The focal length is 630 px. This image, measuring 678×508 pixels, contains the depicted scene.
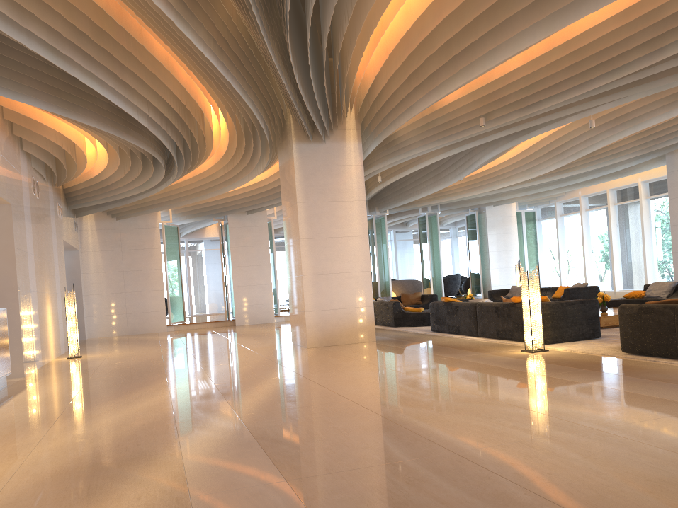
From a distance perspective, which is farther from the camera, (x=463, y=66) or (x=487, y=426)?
(x=463, y=66)

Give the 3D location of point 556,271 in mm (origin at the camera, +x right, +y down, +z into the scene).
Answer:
(8077, 645, 23138)

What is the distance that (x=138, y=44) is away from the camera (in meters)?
7.58

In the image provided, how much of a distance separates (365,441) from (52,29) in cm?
514

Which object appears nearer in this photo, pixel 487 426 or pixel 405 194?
pixel 487 426

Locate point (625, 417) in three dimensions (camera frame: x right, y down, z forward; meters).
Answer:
(1.92, 1.10, 4.11)

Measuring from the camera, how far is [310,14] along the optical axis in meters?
6.09

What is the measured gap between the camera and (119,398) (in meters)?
6.63

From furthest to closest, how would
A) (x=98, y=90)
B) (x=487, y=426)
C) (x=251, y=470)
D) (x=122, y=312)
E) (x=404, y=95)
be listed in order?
(x=122, y=312), (x=404, y=95), (x=98, y=90), (x=487, y=426), (x=251, y=470)

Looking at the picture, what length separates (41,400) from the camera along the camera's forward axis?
695cm

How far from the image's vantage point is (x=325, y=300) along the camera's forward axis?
426 inches

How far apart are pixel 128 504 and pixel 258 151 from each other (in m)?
9.85

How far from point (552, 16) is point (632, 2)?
3.86 ft

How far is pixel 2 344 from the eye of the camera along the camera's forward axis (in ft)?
27.1

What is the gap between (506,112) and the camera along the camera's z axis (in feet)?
33.2

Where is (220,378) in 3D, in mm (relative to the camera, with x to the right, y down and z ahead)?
(-1439, 1522, 7604)

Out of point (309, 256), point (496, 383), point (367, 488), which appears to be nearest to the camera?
point (367, 488)

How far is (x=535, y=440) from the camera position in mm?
3723

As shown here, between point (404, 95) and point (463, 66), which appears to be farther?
point (404, 95)

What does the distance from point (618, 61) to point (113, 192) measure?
11.5 metres

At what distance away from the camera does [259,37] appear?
22.2 feet

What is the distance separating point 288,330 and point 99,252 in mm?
7144

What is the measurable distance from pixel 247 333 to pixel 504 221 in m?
11.4
